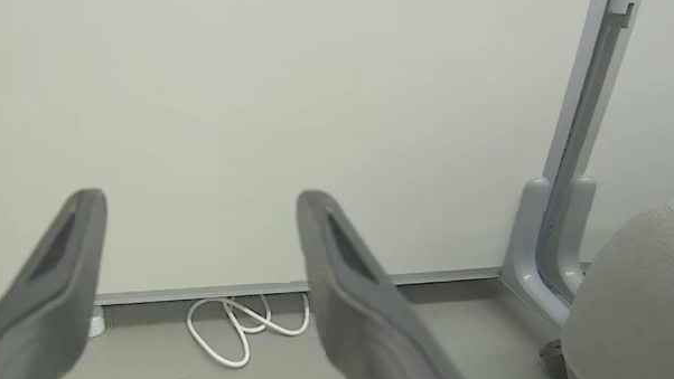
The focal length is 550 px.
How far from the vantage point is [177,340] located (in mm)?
821

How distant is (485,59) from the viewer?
79.3 centimetres

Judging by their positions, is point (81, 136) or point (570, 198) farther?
point (570, 198)

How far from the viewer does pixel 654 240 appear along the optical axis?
63.7 cm

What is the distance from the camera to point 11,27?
0.57 metres

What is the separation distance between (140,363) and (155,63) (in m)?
0.43

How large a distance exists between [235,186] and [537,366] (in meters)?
0.53

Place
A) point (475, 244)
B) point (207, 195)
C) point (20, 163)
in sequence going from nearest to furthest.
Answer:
1. point (20, 163)
2. point (207, 195)
3. point (475, 244)

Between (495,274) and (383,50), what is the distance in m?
0.45

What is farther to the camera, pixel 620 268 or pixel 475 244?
pixel 475 244

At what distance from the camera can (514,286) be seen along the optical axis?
0.96 meters

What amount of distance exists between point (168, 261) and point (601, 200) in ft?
2.29

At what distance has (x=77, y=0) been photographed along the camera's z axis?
0.58m

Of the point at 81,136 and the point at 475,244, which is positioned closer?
the point at 81,136

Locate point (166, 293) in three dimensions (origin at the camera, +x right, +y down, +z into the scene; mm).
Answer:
(-255, 159, 799)

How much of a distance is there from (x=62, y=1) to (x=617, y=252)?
691mm

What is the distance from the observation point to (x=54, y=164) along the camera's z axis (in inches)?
25.98

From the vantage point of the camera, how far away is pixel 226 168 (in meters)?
0.74

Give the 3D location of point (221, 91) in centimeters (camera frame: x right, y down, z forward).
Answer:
(-14.8, -12.8, 69.0)

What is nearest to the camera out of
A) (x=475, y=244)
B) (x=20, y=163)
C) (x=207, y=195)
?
(x=20, y=163)

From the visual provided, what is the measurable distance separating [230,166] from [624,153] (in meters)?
0.62

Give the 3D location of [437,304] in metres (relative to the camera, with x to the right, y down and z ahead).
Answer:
(0.165, 0.196, 0.993)

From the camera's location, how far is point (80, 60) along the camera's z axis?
2.017 ft
